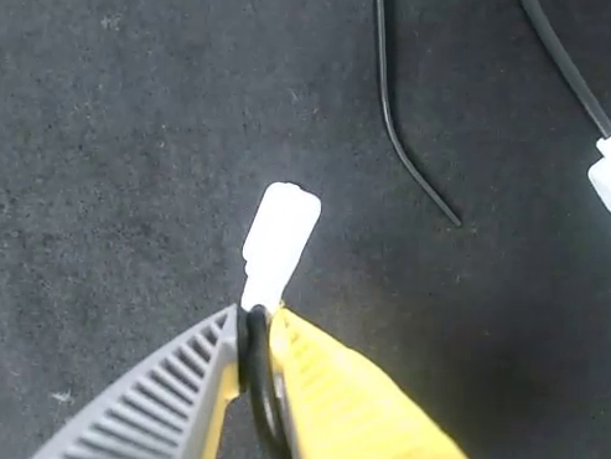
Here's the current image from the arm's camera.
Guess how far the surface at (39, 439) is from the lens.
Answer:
25.0 cm
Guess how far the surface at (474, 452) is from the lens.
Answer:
26.4 cm
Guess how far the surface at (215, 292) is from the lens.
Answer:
23.3 cm
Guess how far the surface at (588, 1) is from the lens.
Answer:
20.6 cm
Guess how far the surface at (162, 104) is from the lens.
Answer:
20.8 cm
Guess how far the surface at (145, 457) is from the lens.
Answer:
8.4 cm
